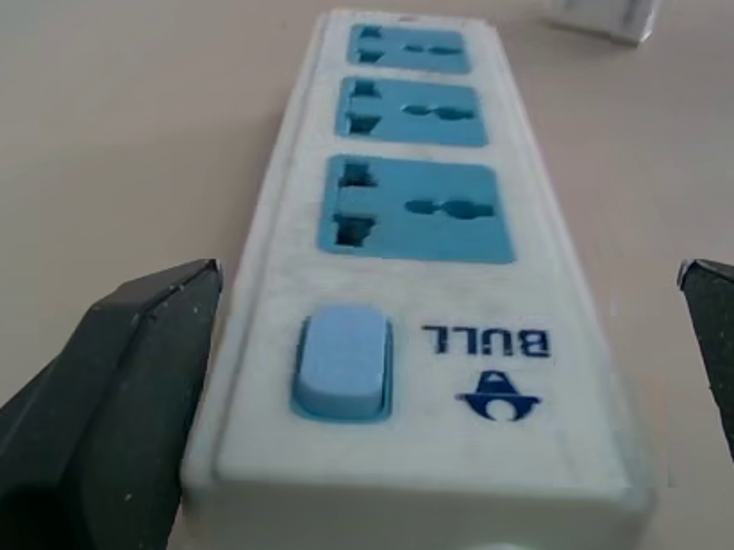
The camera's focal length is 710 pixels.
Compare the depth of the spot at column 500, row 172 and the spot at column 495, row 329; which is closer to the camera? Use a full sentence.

Of the spot at column 500, row 172 and the spot at column 495, row 329, the camera is closer to the spot at column 495, row 329.

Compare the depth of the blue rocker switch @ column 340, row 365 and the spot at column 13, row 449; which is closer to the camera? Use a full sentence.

Of the blue rocker switch @ column 340, row 365 and the spot at column 13, row 449, the camera is closer to the spot at column 13, row 449.

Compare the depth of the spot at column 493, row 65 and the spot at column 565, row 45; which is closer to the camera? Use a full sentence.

Of the spot at column 493, row 65 and the spot at column 565, row 45, the camera is closer to the spot at column 493, row 65.

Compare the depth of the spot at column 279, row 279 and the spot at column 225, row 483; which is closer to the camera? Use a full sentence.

Of the spot at column 279, row 279 and the spot at column 225, row 483, the camera is closer to the spot at column 225, row 483.

